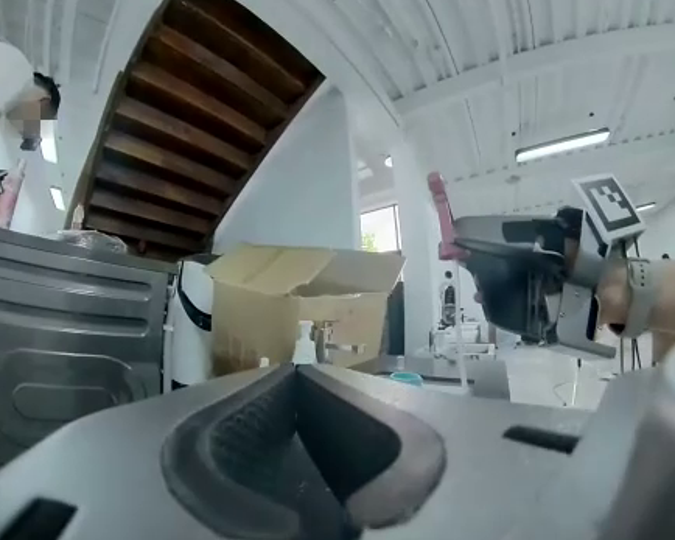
Given point <420, 137> and point <268, 181>, the farther one from the lens is point <420, 137>.
The distance from the camera to point <131, 98> comes out to 93.3 centimeters.
The real-world distance between point <154, 111> and point <465, 207> is approximately 472.5 centimeters.
The nearer to the camera, of point <154, 111> and point <465, 207>, is point <154, 111>.
Ranking point <181, 378> and point <493, 374> by depth, the farther comes out as point <181, 378>.
